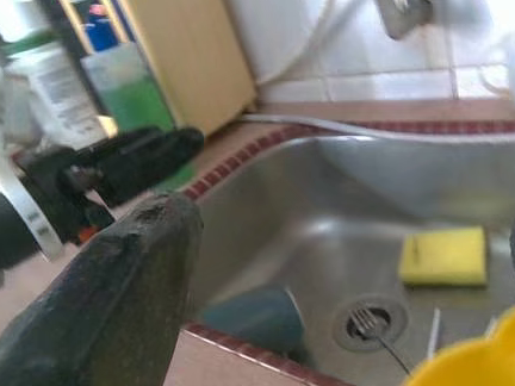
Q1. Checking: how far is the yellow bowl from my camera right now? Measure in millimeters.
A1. Approx. 163 millimetres

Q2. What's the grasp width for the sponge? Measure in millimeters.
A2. Approx. 95 millimetres

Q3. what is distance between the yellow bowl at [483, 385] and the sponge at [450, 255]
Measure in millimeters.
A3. Approx. 391 millimetres

